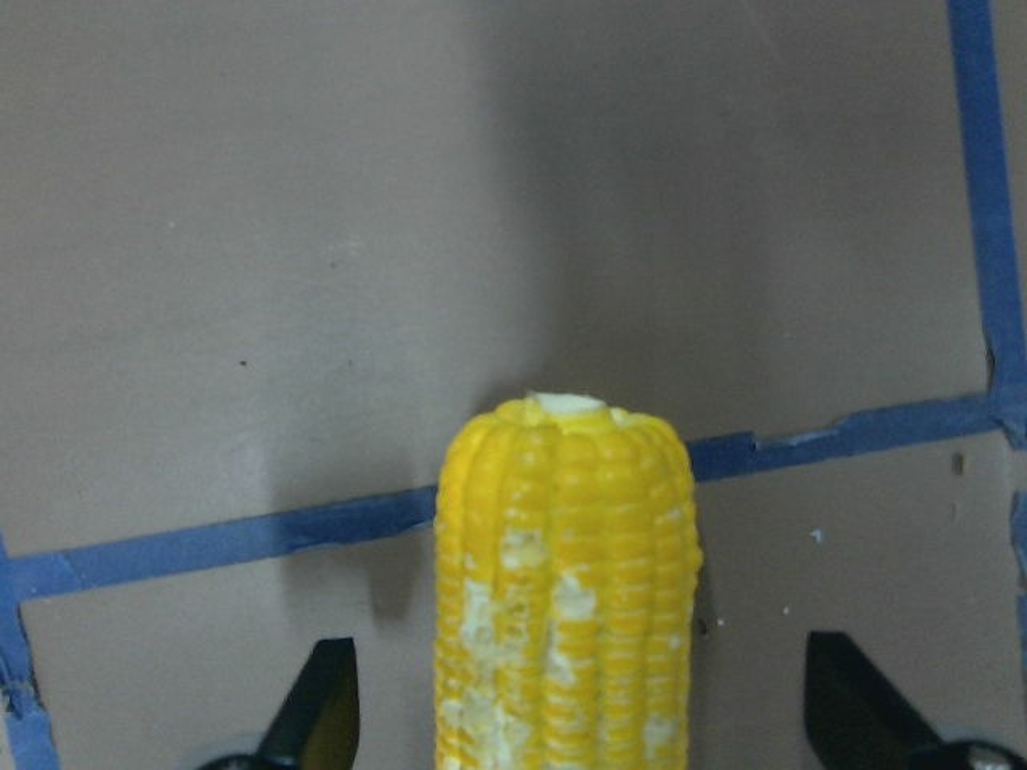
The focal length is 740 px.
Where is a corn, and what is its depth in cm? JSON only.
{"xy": [568, 557], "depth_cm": 12.2}
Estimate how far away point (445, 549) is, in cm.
13.5
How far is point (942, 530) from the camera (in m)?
0.18
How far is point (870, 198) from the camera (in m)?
0.17
